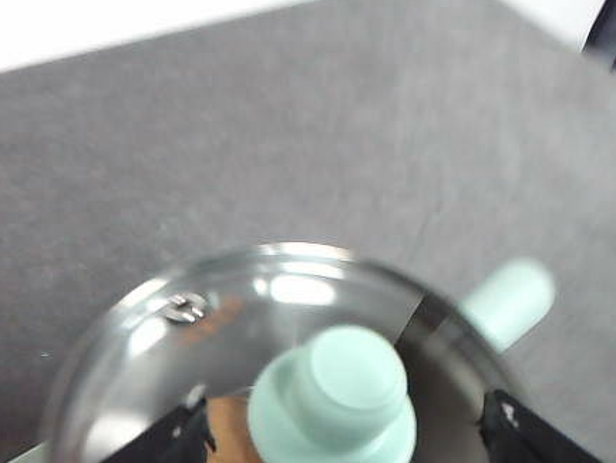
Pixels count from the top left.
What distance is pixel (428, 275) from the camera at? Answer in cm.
I'd say 46 cm.
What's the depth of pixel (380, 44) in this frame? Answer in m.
0.67 m or so.
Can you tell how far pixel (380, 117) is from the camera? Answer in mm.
Somewhere near 586 mm.
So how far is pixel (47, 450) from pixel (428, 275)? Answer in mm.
That's roughly 324 mm.
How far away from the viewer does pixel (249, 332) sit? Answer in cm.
24 cm from the camera.
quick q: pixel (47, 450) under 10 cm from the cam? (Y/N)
N
